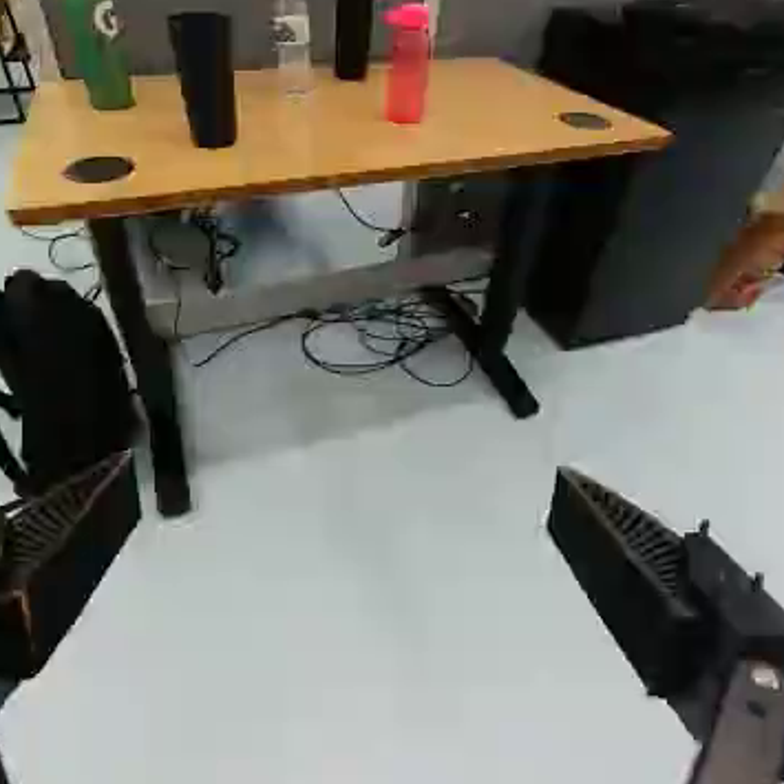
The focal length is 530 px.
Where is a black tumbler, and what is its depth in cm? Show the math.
Position in the image: (208, 78)
Endpoints: (179, 81), (232, 79)
Apparent size = √((232 - 179)² + (81 - 79)²) = 53 px
Physical size ≈ 8.0 cm
Distance = focal length × physical size / apparent size = 530 × 8.0 / 53 = 80.0 cm
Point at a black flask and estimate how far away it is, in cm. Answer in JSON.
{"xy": [361, 3], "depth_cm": 106.9}
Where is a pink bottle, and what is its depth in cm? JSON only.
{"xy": [409, 65], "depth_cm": 91.0}
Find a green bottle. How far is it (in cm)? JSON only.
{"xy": [96, 34], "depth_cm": 88.4}
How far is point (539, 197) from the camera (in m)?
1.168
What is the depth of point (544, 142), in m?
0.937
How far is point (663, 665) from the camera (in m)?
0.118
